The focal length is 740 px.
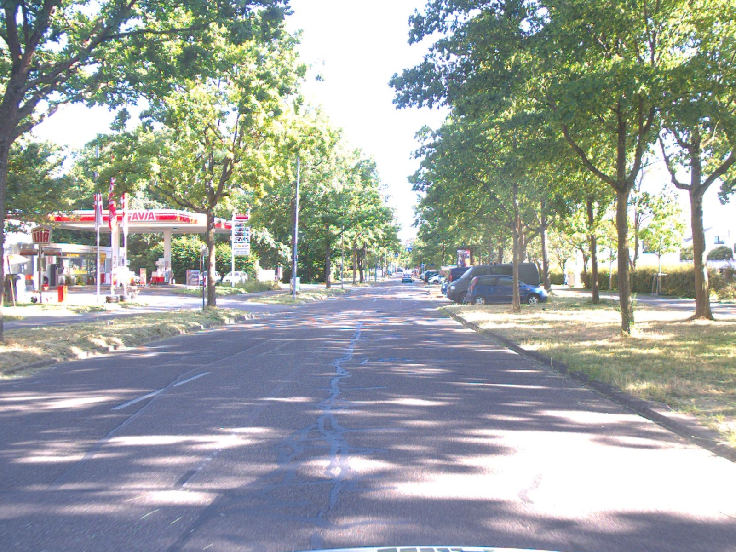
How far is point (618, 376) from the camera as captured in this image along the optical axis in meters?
10.4

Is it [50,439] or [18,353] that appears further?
[18,353]

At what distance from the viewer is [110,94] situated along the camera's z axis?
20135 mm

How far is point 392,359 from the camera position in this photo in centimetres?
1351

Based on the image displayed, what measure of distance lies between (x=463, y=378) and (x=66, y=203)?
1134 inches

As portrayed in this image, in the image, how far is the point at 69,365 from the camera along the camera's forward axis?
14894 mm

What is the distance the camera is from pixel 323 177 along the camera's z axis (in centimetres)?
4792

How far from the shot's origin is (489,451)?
21.1ft

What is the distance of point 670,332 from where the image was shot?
1850 cm

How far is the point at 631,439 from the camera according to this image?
699 centimetres

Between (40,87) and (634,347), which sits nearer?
(634,347)

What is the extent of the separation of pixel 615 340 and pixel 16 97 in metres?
13.6

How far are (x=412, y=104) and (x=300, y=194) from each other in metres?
35.7

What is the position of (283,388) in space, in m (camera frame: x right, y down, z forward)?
(-1.14, 1.44, 10.09)

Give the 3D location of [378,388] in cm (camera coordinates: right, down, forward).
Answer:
(14, 142, 990)

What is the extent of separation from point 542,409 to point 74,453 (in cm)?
491

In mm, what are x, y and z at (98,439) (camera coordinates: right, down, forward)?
(-2587, 1499, 7247)

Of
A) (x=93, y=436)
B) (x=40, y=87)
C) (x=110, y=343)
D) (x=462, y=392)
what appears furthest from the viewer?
(x=110, y=343)

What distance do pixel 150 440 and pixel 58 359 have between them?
29.8 feet

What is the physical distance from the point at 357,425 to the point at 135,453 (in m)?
2.13

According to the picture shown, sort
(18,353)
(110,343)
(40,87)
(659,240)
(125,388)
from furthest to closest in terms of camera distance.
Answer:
(659,240), (110,343), (40,87), (18,353), (125,388)

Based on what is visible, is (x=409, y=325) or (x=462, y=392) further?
(x=409, y=325)

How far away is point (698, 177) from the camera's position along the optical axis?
26.0m
